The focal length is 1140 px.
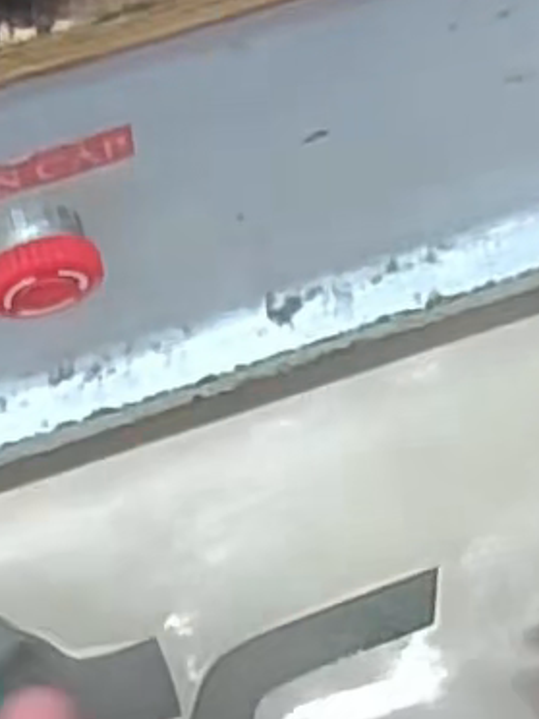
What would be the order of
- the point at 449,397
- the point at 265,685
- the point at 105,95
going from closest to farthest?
the point at 105,95
the point at 265,685
the point at 449,397

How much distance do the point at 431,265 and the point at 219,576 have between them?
0.176 metres

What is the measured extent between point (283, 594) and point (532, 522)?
128 mm

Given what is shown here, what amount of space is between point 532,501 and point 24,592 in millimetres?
250

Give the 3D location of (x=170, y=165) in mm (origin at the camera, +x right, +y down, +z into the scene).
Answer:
(-41, -79, 469)

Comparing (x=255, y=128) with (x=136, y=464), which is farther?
(x=136, y=464)

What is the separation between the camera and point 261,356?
47.8 cm

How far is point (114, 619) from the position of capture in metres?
0.518

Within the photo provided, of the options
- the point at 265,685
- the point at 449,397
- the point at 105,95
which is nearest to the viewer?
the point at 105,95

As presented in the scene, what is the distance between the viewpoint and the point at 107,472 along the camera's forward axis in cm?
54.9

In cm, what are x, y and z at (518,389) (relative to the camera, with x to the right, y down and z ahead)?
(12.6, 1.6, 59.1)

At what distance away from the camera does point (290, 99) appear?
1.535 feet

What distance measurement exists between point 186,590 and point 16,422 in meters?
0.126

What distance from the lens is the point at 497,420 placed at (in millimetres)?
582

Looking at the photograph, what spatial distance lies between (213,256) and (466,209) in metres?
0.109

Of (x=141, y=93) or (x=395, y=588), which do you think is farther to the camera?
(x=395, y=588)

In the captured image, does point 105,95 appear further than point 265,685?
No

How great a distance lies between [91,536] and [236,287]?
14.5 centimetres

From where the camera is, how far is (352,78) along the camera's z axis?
0.466 m

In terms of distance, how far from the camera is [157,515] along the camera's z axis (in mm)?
546

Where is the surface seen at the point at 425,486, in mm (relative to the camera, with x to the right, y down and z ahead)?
(76, 63, 563)

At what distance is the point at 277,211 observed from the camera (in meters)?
0.477

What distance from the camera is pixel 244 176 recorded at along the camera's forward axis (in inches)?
18.62
